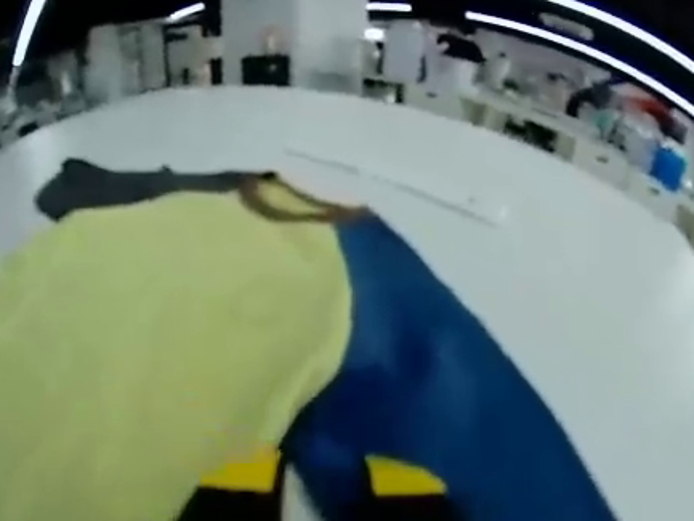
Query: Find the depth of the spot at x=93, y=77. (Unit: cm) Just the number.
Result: 373.9
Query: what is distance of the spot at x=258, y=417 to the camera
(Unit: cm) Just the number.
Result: 13.4
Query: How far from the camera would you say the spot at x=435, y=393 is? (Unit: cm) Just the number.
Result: 15.2
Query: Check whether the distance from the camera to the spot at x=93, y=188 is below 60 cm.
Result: Yes.
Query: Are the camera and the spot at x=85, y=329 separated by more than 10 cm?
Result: Yes.
